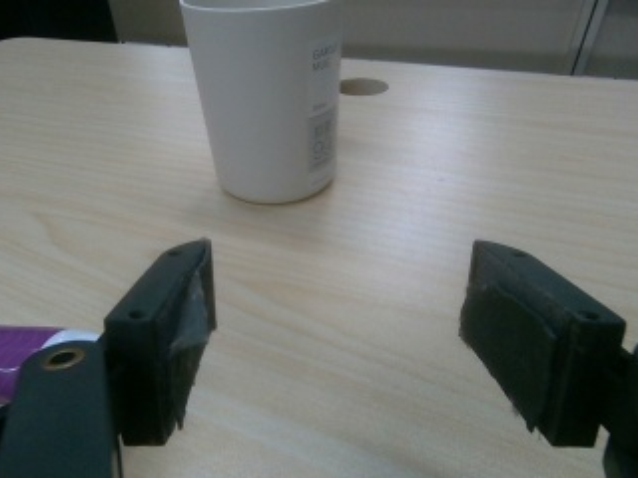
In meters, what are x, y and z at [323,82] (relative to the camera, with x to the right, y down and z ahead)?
(0.002, -0.072, 0.201)

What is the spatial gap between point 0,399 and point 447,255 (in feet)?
0.571

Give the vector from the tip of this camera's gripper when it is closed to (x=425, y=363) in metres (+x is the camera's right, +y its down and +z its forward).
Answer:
(0.033, 0.037, 0.042)

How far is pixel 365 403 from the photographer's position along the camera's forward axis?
0.142 metres

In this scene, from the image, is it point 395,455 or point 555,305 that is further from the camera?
point 395,455

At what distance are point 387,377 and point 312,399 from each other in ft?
0.089

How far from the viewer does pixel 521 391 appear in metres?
0.079

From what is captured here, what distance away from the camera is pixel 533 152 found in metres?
0.280

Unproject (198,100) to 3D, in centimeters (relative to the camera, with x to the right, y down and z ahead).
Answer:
(-10.5, -12.0, 37.1)

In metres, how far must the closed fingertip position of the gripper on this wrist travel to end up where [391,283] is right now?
0.079

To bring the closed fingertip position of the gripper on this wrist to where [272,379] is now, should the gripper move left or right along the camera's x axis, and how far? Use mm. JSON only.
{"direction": "left", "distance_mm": 20}

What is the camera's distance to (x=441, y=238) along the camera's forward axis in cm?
21.1

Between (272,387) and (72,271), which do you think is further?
(72,271)

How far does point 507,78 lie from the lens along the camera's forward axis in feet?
1.303

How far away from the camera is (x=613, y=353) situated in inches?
2.67

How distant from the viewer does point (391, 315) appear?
0.172 meters

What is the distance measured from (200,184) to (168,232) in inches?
1.92

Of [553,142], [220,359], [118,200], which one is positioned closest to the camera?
[220,359]

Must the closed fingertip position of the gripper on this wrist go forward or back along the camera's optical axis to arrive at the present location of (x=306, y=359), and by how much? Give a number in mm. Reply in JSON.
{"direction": "forward", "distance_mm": 43}

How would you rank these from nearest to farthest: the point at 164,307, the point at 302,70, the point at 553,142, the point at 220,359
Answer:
the point at 164,307 → the point at 220,359 → the point at 302,70 → the point at 553,142

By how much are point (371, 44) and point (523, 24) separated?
47.6 centimetres

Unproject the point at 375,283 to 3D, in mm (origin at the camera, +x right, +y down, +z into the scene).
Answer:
(24, 19, 186)

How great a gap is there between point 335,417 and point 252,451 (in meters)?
0.028

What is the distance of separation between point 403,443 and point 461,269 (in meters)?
0.086

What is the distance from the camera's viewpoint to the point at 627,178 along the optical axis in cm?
25.2

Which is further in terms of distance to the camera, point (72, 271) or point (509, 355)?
point (72, 271)

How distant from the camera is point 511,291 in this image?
0.084 m
